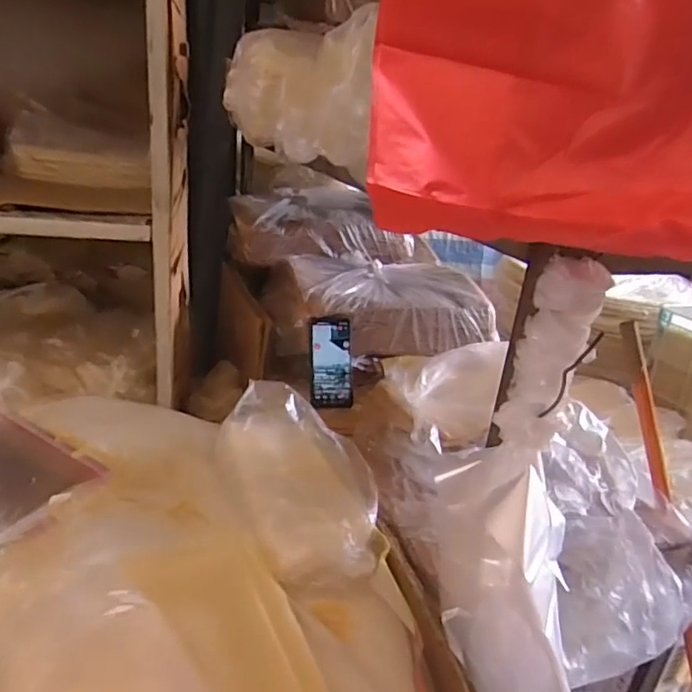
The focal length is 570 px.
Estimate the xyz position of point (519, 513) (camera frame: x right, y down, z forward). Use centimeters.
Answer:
(13.1, 12.6, 43.3)

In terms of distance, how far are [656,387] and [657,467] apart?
3.092 feet

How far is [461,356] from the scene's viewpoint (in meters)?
1.009

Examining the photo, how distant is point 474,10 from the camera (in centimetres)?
34.2

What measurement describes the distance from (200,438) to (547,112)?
0.747 m

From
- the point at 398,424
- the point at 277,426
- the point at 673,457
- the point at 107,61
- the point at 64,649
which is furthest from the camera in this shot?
the point at 673,457

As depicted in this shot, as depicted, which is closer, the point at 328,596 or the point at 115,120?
the point at 328,596

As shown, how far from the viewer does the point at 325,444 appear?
81.0 centimetres

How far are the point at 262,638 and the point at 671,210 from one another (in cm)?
52.5

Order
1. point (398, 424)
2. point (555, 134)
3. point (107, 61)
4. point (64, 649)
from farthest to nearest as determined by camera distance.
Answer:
point (107, 61) > point (398, 424) > point (64, 649) > point (555, 134)

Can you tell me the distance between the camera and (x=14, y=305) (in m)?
1.183

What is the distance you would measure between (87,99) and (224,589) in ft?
3.205

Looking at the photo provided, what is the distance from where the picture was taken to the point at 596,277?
42.6 centimetres

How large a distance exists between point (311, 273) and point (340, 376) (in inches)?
9.67

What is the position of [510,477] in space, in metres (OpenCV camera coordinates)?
(0.130, 0.104, 0.454)

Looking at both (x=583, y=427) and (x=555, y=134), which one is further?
(x=583, y=427)

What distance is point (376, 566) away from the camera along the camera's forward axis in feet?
2.201

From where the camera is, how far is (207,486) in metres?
0.828

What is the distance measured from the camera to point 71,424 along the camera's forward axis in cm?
95.6

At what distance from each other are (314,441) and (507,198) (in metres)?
0.528

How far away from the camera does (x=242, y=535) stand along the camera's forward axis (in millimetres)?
710

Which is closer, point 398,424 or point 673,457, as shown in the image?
point 398,424

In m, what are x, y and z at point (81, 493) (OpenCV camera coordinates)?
(-0.362, 0.202, 0.787)
